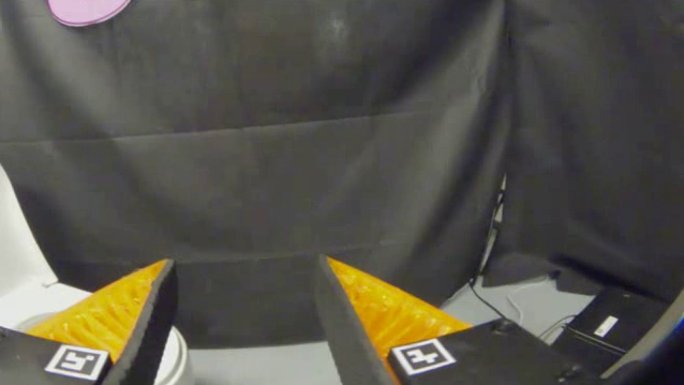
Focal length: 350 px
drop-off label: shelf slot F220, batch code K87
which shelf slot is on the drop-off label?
the label says shelf slot F220.
The black cloth wall near 242,159 — depth, in m? A rough figure will do. Tell me briefly.
Approximately 0.74 metres.
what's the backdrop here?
it's a large dark, slightly creased cloth hanging up.
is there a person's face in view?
no, there isn't.
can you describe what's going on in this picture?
two gripper fingers with orange insides and black-and-white square markers reach in from the bottom, and they look open with nothing between them. behind them hangs a big dark cloth, with part of something pink at the top left and white objects at the lower left. on the right there's a black box-like object and some cables on a pale surface.
